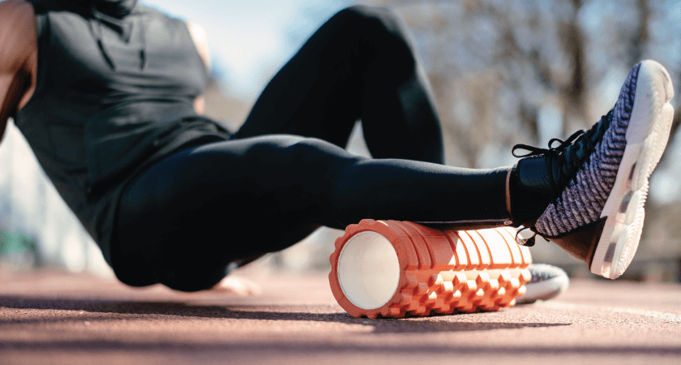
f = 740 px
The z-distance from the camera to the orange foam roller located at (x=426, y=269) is 103.0cm.
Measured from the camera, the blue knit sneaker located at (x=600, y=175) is 93.9cm away.
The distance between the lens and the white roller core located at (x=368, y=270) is 112.1cm.
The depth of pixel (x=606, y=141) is 94.5cm.
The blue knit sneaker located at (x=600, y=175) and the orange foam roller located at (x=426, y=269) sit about 26.4cm from each other.
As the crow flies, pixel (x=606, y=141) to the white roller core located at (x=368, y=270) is 39.3cm.
